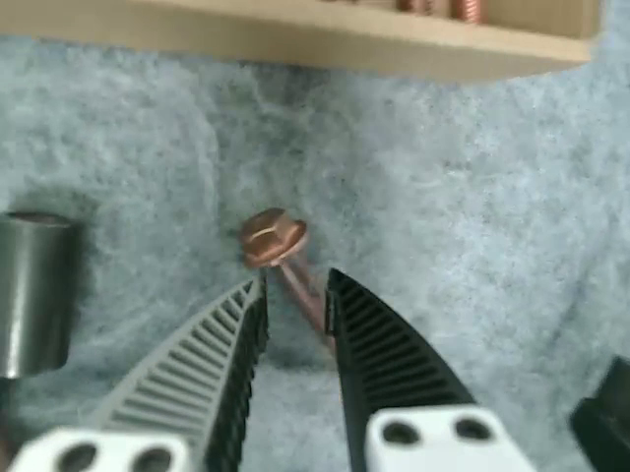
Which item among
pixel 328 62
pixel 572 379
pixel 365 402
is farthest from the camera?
pixel 572 379

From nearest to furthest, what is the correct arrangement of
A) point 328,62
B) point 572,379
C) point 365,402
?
point 365,402
point 328,62
point 572,379

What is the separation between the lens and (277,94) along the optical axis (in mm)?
124

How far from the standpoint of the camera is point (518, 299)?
158 mm

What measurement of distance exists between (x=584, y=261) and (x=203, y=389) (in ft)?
0.477

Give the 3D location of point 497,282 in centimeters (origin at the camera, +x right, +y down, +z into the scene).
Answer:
(6.4, 1.5, 15.4)

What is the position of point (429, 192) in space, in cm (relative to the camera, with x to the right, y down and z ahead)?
(3.7, -1.5, 14.2)

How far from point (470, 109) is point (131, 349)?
0.407ft

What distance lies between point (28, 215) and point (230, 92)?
58 mm

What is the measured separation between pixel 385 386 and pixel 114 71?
0.097 meters

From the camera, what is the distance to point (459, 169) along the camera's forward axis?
145mm

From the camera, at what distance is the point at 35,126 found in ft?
0.348

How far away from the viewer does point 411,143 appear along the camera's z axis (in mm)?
138

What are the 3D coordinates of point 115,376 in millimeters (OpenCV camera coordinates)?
(-52, 36, 117)

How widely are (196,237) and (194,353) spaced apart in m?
0.036

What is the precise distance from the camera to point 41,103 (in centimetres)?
10.6

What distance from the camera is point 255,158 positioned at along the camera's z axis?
123mm

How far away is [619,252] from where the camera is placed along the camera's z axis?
0.550ft

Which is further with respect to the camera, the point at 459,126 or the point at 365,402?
the point at 459,126

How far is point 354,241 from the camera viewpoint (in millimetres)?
135

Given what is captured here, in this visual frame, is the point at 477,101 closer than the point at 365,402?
No

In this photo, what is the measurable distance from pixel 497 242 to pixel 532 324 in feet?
0.113

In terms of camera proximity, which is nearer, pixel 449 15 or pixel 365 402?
pixel 365 402
